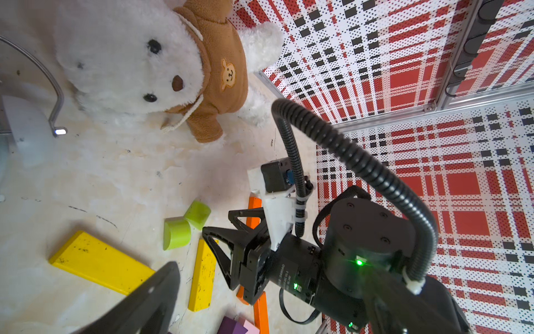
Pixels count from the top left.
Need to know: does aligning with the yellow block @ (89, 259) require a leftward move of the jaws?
Yes.

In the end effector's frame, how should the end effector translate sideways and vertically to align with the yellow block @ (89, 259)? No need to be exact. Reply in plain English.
In gripper coordinates, pointing the fingers straight at the yellow block @ (89, 259) calls for a shift of 169 mm left and 65 mm down.

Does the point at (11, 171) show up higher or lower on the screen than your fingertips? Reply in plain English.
The point at (11, 171) is higher in the image.

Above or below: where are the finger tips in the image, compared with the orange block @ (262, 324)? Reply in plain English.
In the image, the finger tips are above the orange block @ (262, 324).

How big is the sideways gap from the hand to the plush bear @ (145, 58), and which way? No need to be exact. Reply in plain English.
113 mm left, more or less.

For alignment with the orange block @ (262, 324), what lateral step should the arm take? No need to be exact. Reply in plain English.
15 mm left to line up with the orange block @ (262, 324).

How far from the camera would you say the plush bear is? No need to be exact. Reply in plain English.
Somewhere near 170 mm.

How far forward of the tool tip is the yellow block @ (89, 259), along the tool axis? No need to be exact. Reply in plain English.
It's 58 mm.

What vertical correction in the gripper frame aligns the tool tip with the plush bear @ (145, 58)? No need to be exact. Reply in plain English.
The gripper's vertical error to the plush bear @ (145, 58), expressed in its own frame, is 92 mm up.

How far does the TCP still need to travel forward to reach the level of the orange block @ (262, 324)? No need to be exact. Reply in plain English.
Close to 142 mm.

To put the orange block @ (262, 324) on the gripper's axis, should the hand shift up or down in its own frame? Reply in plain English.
For pointing at the orange block @ (262, 324), the required vertical shift in the gripper's own frame is down.

